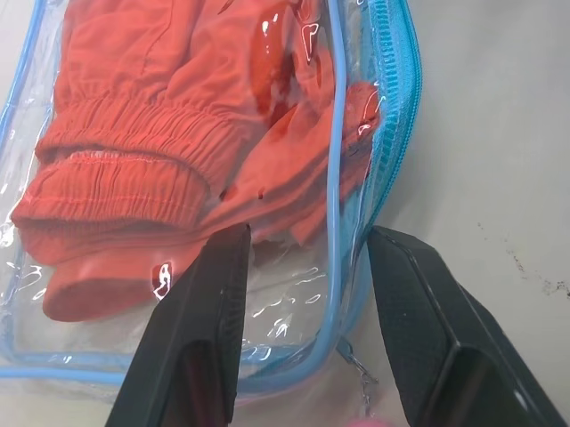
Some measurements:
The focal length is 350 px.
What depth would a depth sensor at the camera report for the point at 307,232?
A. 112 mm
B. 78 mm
A
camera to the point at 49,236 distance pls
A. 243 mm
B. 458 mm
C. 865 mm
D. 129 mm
D
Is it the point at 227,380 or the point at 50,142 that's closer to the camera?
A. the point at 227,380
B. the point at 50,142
A
